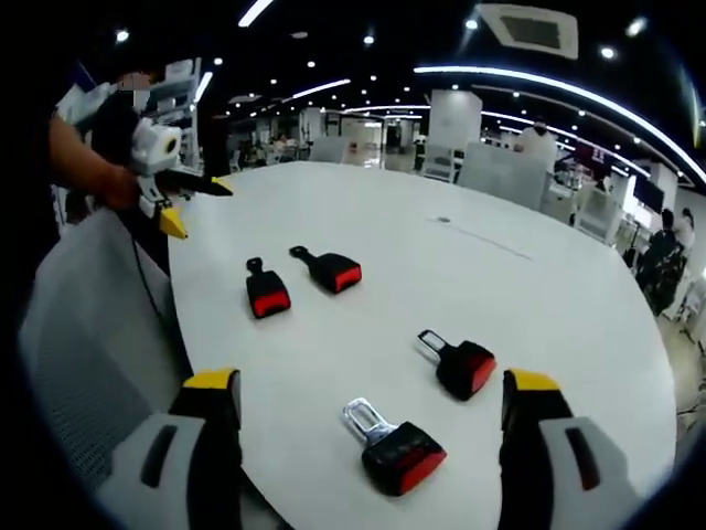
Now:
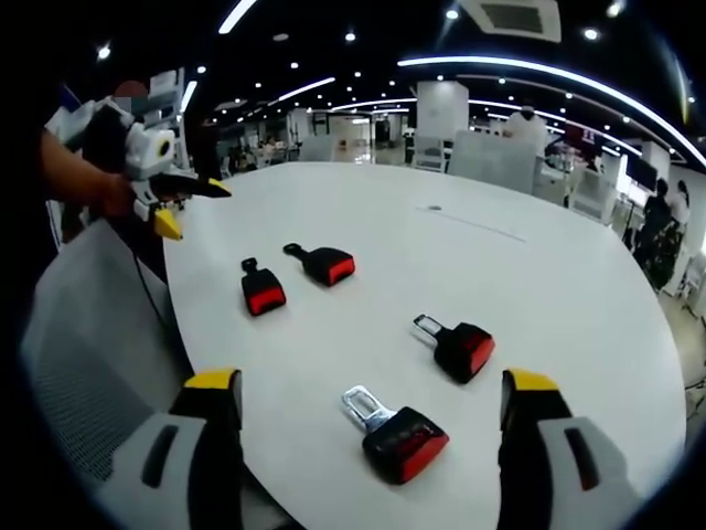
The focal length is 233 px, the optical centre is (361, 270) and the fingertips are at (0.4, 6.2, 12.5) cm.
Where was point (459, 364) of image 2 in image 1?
[461, 382]
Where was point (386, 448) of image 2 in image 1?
[386, 461]
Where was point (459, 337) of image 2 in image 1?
[462, 355]
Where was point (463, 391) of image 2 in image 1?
[463, 408]
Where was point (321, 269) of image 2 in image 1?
[328, 276]
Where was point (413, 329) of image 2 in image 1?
[417, 344]
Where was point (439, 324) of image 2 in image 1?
[443, 340]
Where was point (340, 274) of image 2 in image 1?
[346, 282]
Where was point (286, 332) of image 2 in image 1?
[289, 338]
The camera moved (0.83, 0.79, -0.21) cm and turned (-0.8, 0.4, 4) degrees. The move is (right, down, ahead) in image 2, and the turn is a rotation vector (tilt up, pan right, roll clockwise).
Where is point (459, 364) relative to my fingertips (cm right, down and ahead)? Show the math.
In image 1: (461, 382)
Lens distortion: too large to triangulate
Estimated depth ≈ 18.0 cm
Right of the camera ≈ 8.6 cm
Down from the camera ≈ 8.2 cm
Offset = (right, down, depth) - fingertips = (8.6, 8.2, 18.0) - (0.4, 6.2, 12.5) = (8.2, 2.0, 5.5) cm
Is that point where the fingertips would close? no
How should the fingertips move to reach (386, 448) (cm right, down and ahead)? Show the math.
In image 1: (386, 461)
Lens distortion: too large to triangulate
Estimated depth ≈ 12.0 cm
Right of the camera ≈ 1.7 cm
Down from the camera ≈ 11.7 cm
Offset = (right, down, depth) - fingertips = (1.7, 11.7, 12.0) - (0.4, 6.2, 12.5) = (1.3, 5.5, -0.5) cm
Is that point where the fingertips would close? no
